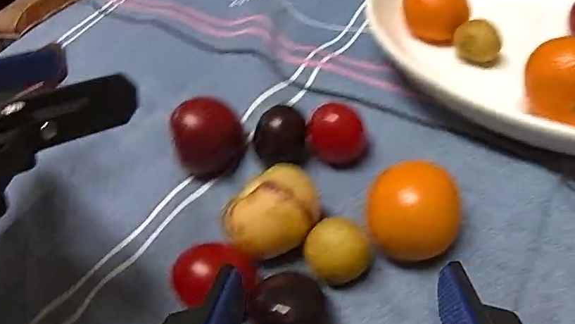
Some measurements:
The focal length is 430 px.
If they were exactly equal in size, which would fill less of the frame: the large red plum seen at x=206, y=134 or the dark plum seen at x=292, y=314?
Answer:
The large red plum
In a top-to-bottom list of what's in the photo, would the yellowish pear-like fruit seen at x=273, y=219 be placed ahead of the dark plum seen at x=292, y=314?
Answer:
Yes
Suppose a laser rangefinder on the camera measures both. Which reflection returns sooner, the dark plum seen at x=292, y=314 or the large red plum seen at x=206, y=134?
Answer:
The dark plum
